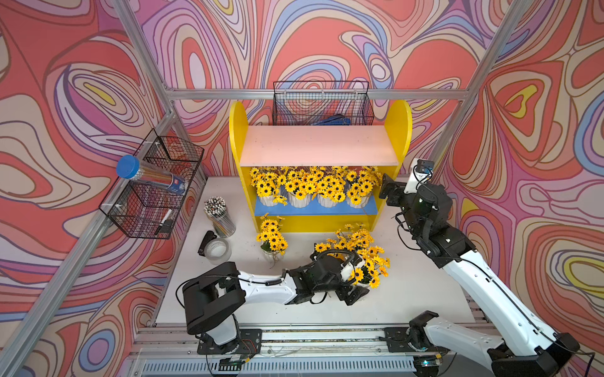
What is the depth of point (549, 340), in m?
0.38
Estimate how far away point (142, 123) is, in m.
0.80
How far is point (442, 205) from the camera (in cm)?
46.1
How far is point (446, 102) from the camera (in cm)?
96.1
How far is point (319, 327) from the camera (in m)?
0.77
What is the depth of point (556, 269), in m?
0.61
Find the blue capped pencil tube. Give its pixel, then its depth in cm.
(131, 168), 62.5 cm
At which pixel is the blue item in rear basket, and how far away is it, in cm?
(340, 119), 89.6 cm
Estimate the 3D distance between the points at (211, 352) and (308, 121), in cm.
93.8
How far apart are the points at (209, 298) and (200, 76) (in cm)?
81.0
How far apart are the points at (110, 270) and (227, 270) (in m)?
0.45
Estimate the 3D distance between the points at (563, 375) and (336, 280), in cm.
63.0
